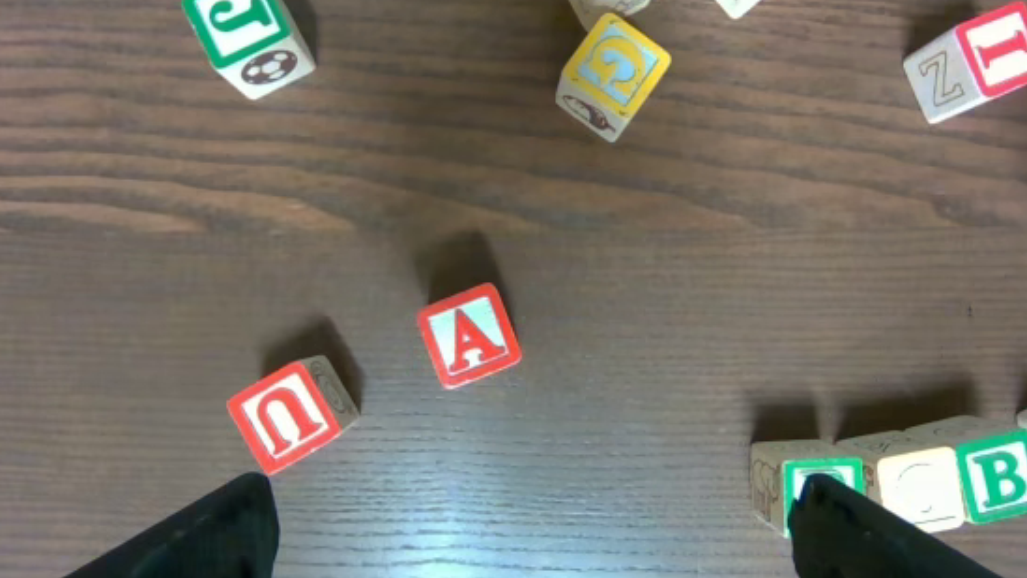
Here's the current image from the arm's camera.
I'd like the distance from the camera to the cube at pixel <472, 333>. Use m.
0.213

Set the gripper width for the cube at pixel <472, 333>: how wide is it? Use m.
0.030

